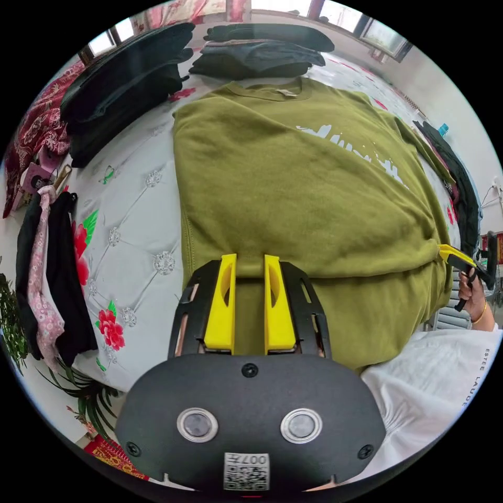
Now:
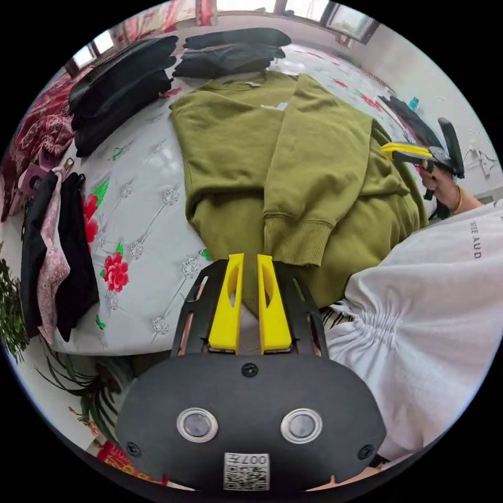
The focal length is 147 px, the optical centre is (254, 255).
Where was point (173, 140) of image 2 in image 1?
[170, 171]
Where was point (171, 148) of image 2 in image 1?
[167, 183]
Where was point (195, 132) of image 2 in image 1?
[199, 164]
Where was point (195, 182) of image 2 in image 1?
[193, 256]
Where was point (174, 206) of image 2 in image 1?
[169, 276]
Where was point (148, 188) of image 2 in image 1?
[138, 240]
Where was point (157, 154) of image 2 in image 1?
[151, 189]
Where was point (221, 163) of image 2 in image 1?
[233, 227]
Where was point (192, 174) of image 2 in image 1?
[190, 240]
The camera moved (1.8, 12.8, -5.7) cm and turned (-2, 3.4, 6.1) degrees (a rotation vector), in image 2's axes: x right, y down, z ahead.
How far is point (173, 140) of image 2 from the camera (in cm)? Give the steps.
In image 1: (170, 171)
Lens distortion: too large to triangulate
Estimated depth ≈ 24.6 cm
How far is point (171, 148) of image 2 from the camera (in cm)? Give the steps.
In image 1: (167, 183)
Lens distortion: too large to triangulate
Estimated depth ≈ 24.5 cm
